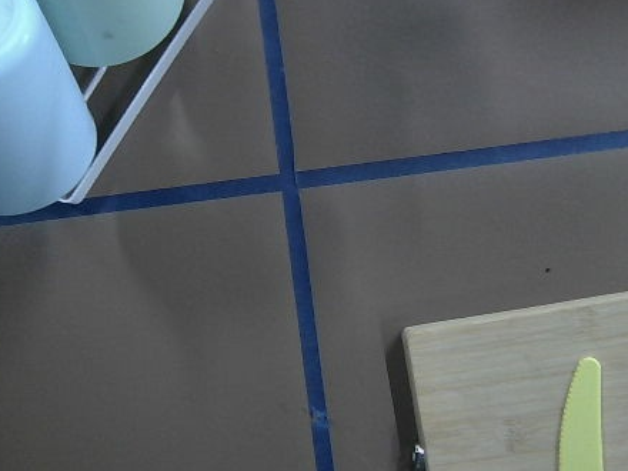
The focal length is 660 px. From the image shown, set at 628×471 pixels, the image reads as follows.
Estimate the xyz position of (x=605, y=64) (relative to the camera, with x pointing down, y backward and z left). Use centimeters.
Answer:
(-9.5, -37.2, -16.2)

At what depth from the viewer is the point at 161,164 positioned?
0.379 m

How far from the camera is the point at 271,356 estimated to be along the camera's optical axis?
37.3 cm

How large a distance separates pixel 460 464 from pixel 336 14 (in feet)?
0.845

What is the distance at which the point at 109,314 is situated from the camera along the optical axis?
1.235 ft

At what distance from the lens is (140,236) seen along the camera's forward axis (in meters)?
0.378

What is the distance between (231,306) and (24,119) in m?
0.164

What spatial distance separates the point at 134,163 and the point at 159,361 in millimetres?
114

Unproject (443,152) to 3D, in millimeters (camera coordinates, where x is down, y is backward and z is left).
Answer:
(-47, -374, -72)

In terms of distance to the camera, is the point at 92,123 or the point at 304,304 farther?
the point at 304,304

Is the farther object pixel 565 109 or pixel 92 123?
pixel 565 109

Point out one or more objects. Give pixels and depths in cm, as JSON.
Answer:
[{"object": "cup rack", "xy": [176, 47], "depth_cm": 37.8}]

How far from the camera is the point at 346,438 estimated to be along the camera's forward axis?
1.216ft

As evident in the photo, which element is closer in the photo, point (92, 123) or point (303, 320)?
point (92, 123)

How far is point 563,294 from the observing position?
1.210 feet

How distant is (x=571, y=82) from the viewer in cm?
37.2

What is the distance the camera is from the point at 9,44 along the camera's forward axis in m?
0.228

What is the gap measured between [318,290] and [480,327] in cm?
9.0
